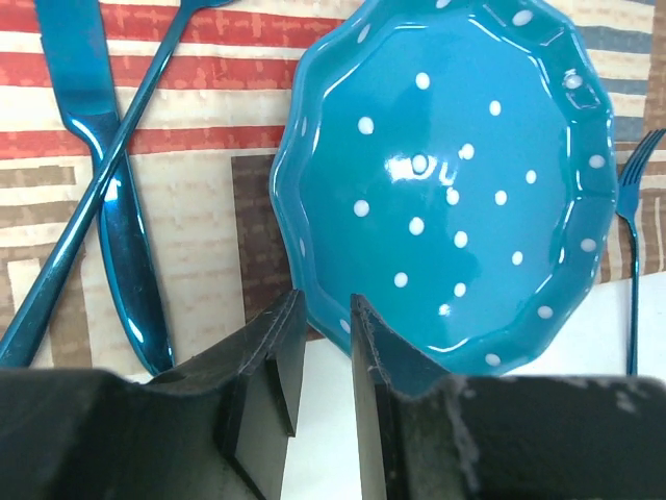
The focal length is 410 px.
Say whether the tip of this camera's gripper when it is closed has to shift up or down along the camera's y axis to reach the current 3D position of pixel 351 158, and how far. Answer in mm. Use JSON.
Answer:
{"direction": "up", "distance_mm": 62}

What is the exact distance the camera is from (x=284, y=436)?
0.374 ft

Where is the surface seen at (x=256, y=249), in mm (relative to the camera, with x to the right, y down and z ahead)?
(-30, -5, 182)

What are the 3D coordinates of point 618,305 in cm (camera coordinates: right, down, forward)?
(20.0, 2.9, 27.0)

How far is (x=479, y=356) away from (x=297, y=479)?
114mm

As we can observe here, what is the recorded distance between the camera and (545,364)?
254 millimetres

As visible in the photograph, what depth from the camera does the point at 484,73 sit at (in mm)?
198

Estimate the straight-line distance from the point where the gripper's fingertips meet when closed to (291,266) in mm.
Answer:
25

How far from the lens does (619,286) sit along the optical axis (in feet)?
0.87

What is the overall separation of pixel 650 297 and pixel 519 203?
15.0cm

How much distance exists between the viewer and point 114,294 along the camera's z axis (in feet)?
0.54

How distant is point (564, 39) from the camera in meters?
0.19

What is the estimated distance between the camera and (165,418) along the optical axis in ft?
0.15

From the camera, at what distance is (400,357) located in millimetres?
87

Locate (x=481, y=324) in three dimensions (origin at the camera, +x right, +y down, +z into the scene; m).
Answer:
(0.086, 0.035, 0.223)

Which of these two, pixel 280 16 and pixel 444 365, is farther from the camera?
pixel 444 365

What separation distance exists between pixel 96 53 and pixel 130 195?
5.2 cm

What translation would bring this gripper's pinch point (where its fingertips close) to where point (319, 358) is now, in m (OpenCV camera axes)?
(0.002, 0.032, 0.053)

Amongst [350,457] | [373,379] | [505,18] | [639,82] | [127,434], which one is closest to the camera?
[127,434]

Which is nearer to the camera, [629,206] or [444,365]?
[444,365]

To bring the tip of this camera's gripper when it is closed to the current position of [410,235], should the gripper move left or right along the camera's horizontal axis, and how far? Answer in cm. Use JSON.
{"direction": "right", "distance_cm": 4.7}

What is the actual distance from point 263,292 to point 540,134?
0.17m

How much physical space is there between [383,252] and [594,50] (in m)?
0.18

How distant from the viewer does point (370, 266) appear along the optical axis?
195 millimetres

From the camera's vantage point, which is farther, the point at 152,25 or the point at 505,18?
the point at 505,18

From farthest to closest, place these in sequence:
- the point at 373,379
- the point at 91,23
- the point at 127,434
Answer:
the point at 91,23
the point at 373,379
the point at 127,434

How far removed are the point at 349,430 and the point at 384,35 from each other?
19.2 cm
